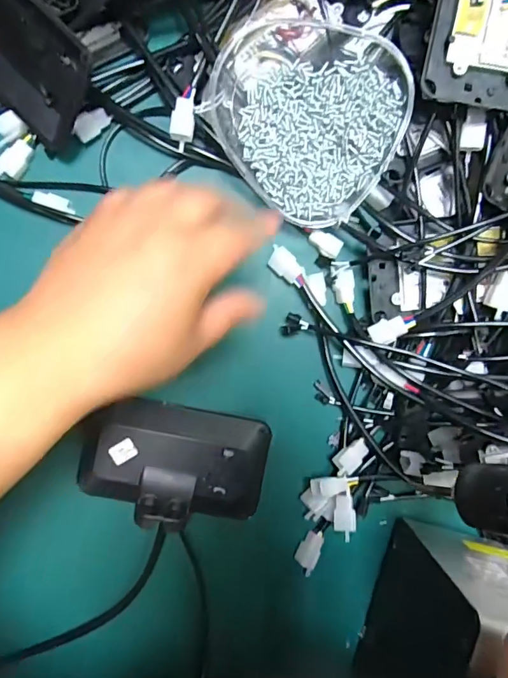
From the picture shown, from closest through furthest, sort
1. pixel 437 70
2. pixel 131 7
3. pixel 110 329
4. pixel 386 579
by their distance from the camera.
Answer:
pixel 110 329 → pixel 437 70 → pixel 131 7 → pixel 386 579

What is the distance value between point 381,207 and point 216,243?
227 millimetres

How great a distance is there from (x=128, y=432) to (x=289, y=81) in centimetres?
31.2

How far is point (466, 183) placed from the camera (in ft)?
1.213

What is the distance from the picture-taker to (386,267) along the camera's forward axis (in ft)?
1.273

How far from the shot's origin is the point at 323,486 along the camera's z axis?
1.263 ft

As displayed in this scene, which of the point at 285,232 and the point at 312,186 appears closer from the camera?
the point at 312,186

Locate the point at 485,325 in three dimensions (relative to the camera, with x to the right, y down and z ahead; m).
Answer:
(0.190, -0.011, 0.371)

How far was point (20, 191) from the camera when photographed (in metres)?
0.376

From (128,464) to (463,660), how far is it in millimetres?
278

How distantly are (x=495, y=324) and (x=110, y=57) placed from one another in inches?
15.41

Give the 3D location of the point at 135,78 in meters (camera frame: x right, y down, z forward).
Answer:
(-0.101, -0.222, 0.385)

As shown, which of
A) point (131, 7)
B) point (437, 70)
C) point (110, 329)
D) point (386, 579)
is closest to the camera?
point (110, 329)

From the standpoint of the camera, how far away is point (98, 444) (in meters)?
0.377

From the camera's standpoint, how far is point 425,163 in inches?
14.75

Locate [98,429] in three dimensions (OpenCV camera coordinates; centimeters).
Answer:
(-13.0, 7.5, 37.8)

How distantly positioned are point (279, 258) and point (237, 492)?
0.682 feet

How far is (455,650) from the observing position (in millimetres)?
305

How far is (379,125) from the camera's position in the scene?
0.350m

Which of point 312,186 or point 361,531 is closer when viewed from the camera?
point 312,186

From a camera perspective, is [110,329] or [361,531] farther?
[361,531]

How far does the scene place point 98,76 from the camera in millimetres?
376

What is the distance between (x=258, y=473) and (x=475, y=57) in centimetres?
36.3
